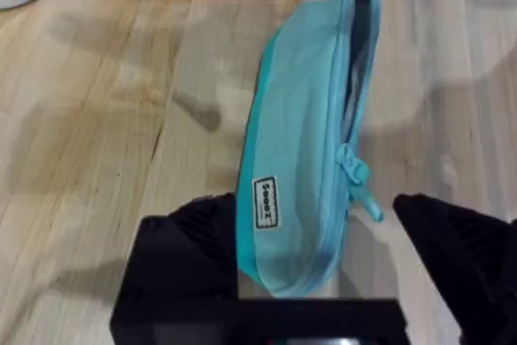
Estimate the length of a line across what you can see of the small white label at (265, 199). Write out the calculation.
Actual span ~ 3.2 cm
Opposite edges: (264, 178), (267, 228)
Span in the image = sqrt((267 - 264)**2 + (228 - 178)**2) = 50 px
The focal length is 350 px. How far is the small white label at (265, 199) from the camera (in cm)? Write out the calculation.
Depth = focal length * actual span / span in the image = 350 * 3.2 / 50 = 22.4 cm
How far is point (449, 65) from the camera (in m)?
0.345
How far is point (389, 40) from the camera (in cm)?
34.7
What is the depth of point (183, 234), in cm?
14.8
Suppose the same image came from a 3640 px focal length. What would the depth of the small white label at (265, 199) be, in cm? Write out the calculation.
Depth = focal length * actual span / span in the image = 3640 * 3.2 / 50 = 233.0 cm
